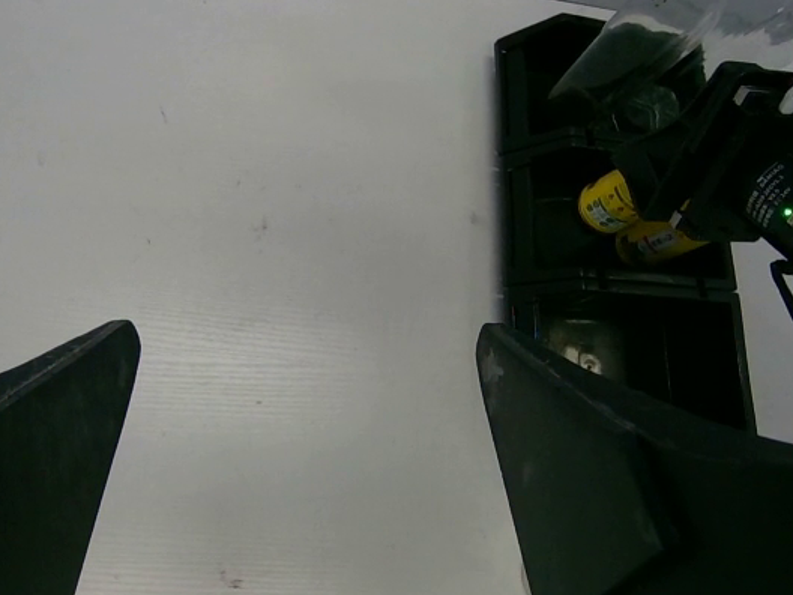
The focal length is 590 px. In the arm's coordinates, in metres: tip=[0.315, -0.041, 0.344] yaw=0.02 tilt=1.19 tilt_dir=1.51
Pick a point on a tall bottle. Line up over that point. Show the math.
Tall bottle: pixel (667, 18)
Going straight down, the gripper lands at: (242, 409)
Gap right in the image ≈ 0.262 m
Gap up in the image ≈ 0.246 m
Image right, in the arm's axes = (cos(yaw), sin(yaw)) = (cos(0.02), sin(0.02)) = (1.000, 0.020)
Image up, in the arm's axes = (-sin(yaw), cos(yaw)) = (-0.020, 1.000)
Move = gap right · image right + gap up · image up = 0.262 · (1.000, 0.020) + 0.246 · (-0.020, 1.000) = (0.257, 0.251) m
Goal = tip + move = (0.315, -0.041) + (0.257, 0.251) = (0.572, 0.210) m
Distance to move = √(0.257² + 0.251²) = 0.359 m
Lined up already (within 0.02 m)? 0.359 ≥ 0.02, so no
